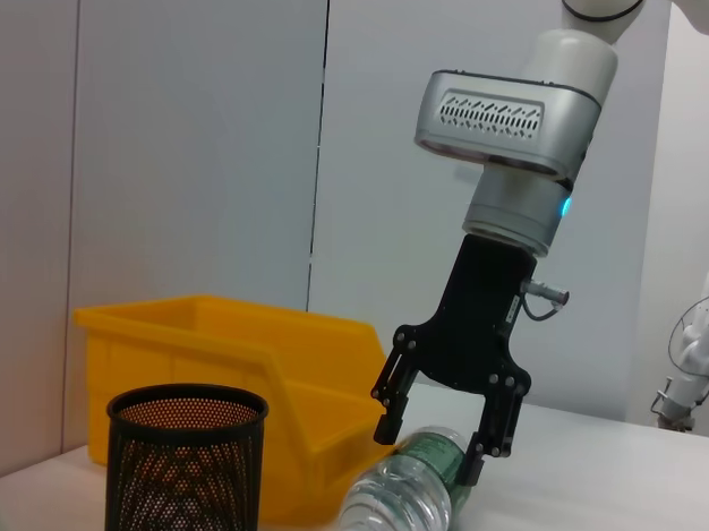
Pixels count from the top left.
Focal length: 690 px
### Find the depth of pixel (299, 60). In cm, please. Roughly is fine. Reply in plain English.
Close to 82 centimeters.

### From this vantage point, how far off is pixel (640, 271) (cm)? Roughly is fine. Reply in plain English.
It's 77 centimeters away.

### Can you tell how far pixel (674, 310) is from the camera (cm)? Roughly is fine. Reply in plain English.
I'd estimate 240 centimeters.

